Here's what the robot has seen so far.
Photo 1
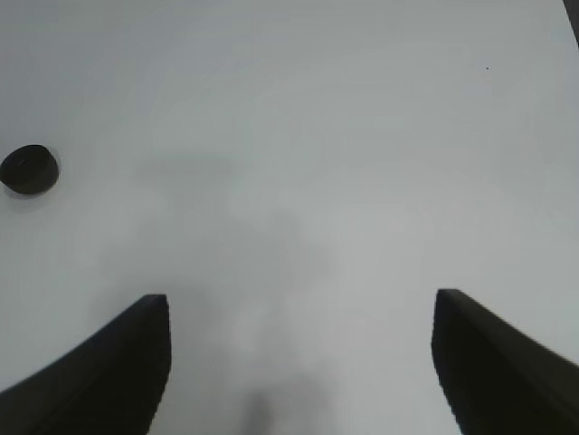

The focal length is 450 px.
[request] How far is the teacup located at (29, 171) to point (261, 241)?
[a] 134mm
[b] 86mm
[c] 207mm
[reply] [c]
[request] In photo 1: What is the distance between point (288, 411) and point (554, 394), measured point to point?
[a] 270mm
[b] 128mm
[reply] [a]
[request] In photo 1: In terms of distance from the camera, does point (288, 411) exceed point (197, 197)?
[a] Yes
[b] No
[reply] [b]
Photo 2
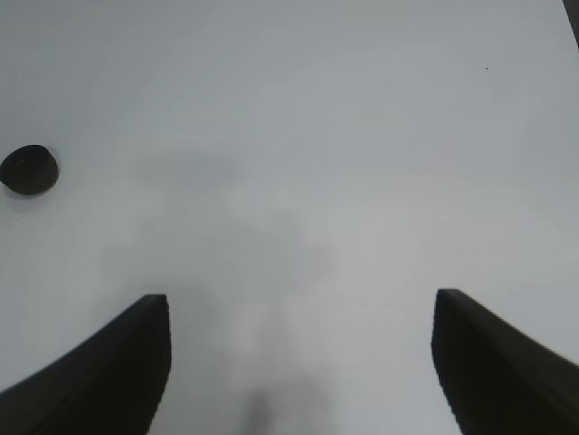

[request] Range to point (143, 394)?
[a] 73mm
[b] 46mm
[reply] [a]
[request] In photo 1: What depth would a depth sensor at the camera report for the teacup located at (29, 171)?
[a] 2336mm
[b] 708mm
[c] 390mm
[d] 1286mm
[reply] [c]
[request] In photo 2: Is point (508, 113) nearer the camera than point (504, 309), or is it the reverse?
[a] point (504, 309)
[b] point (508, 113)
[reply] [a]
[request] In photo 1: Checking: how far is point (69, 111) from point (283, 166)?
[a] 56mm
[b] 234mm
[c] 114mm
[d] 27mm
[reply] [b]
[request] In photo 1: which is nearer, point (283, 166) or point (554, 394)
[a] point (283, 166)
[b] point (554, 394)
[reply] [b]
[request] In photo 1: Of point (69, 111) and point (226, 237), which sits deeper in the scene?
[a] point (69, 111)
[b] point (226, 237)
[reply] [a]
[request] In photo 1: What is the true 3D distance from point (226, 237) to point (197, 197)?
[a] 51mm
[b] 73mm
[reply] [a]
